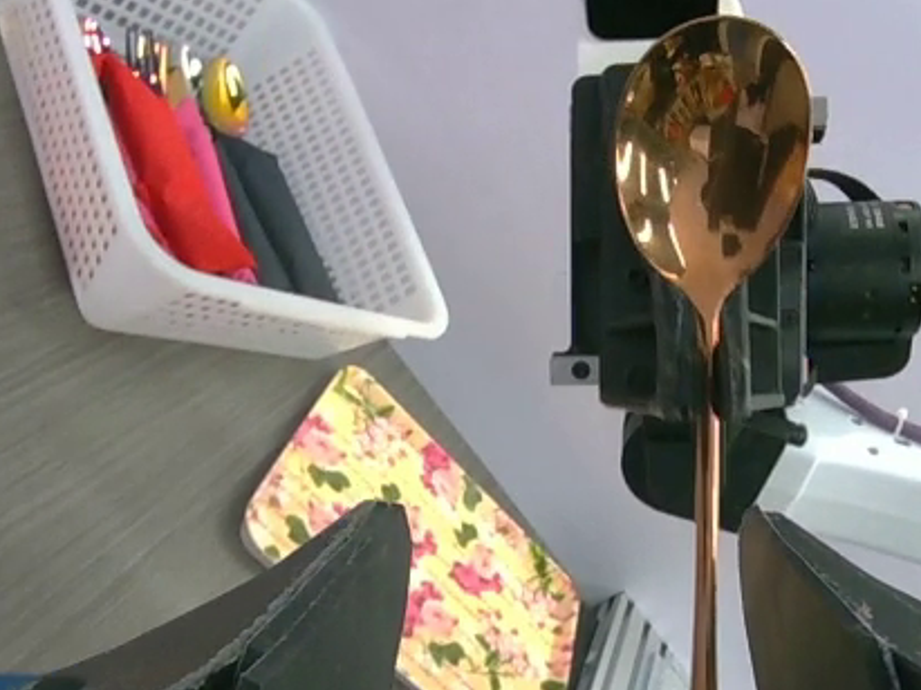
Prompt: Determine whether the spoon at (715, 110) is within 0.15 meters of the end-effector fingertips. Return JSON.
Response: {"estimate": true}

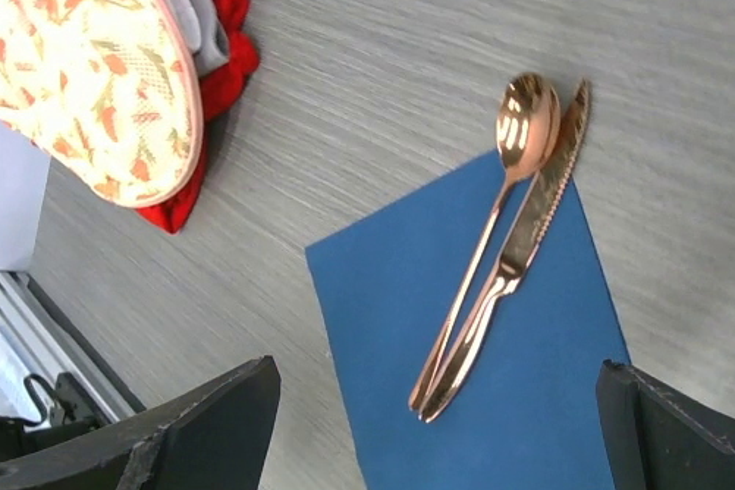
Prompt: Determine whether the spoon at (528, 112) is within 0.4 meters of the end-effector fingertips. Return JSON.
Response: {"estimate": true}

